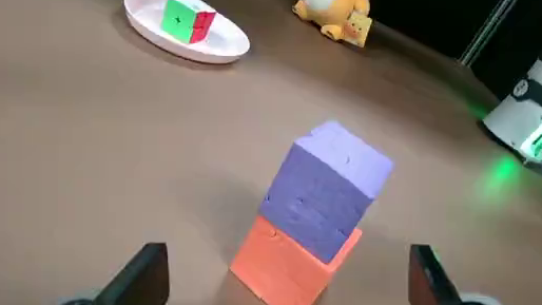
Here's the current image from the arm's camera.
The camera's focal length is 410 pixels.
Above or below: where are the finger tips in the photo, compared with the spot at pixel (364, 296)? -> The finger tips appear above the spot at pixel (364, 296) in the photo.
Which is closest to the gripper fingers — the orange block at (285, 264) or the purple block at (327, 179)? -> The purple block is nearest.
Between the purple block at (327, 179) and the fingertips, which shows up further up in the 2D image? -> The purple block at (327, 179) is further up in the 2D image.
